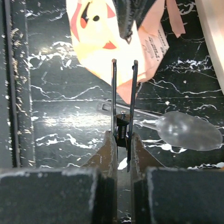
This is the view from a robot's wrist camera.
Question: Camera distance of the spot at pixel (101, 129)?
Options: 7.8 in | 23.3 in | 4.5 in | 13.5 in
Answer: 13.5 in

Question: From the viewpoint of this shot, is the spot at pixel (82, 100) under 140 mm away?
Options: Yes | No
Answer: No

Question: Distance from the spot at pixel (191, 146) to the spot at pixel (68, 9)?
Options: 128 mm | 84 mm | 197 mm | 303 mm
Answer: 303 mm

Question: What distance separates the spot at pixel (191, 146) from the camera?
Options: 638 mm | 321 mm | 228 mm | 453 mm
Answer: 321 mm

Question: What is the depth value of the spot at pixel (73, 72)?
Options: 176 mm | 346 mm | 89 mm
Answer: 346 mm

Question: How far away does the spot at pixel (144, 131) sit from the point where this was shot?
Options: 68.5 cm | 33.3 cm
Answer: 33.3 cm

